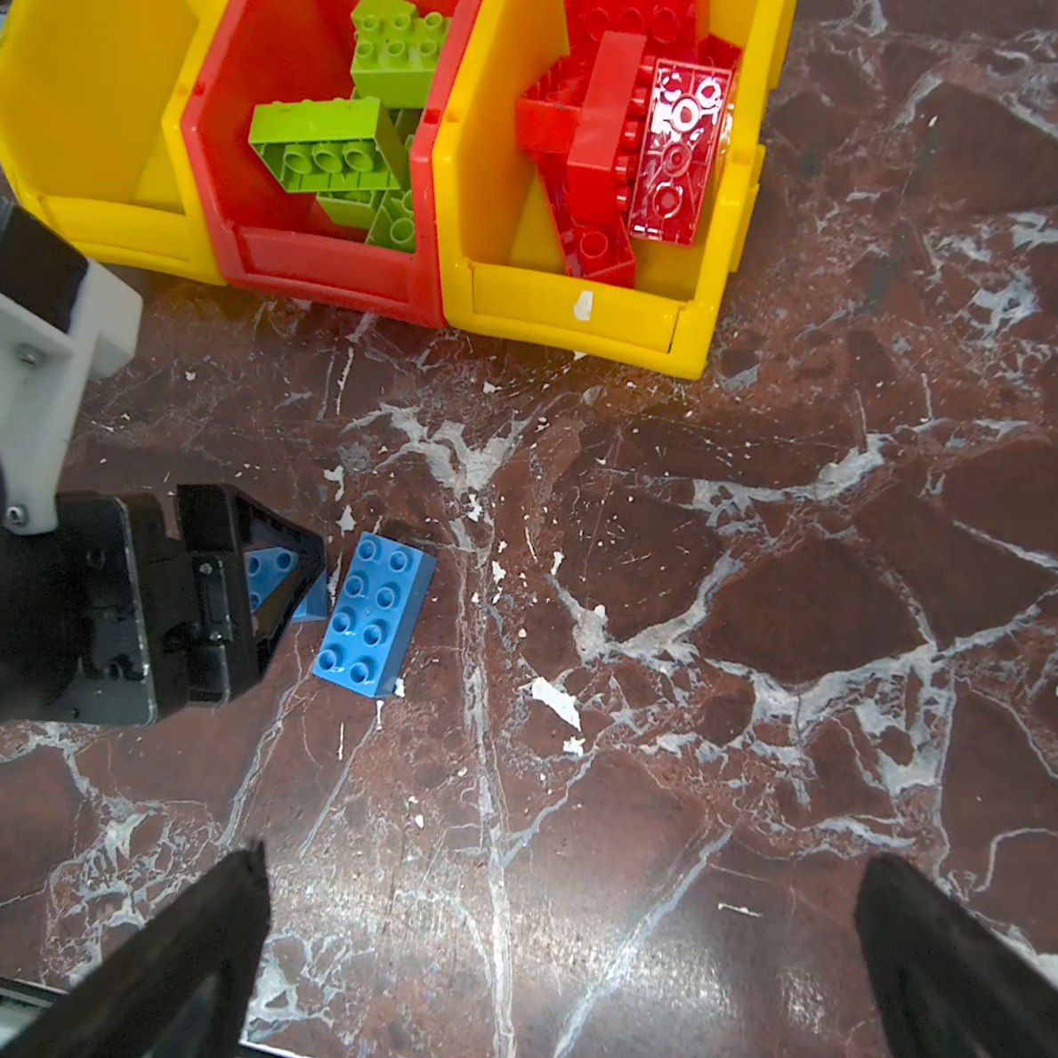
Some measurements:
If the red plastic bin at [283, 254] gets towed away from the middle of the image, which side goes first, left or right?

left

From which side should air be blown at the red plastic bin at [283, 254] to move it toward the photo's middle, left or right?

left

